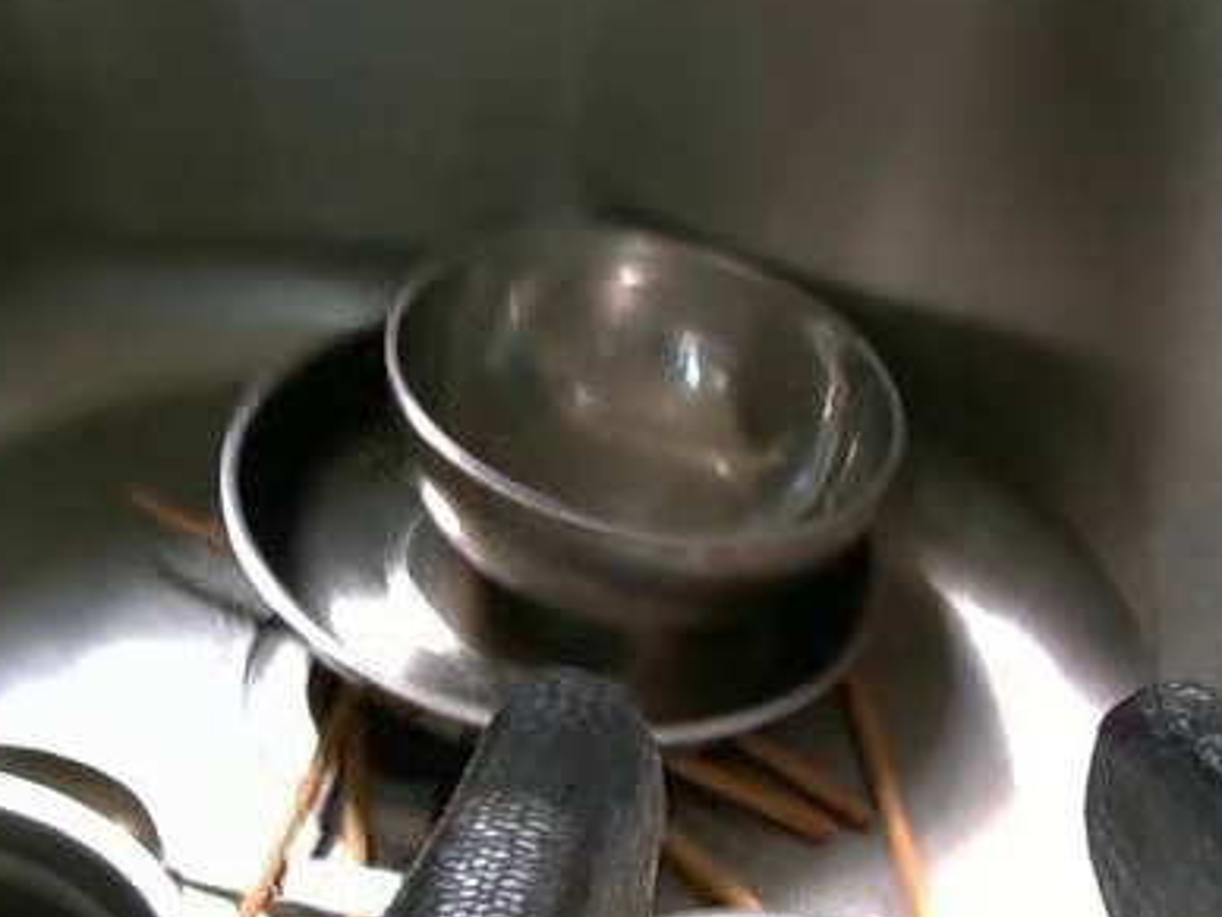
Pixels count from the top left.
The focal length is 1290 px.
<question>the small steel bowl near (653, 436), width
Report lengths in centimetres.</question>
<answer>It's about 14.2 cm across.</answer>
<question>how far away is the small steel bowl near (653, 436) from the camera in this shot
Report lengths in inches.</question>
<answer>Approximately 15.8 in.</answer>
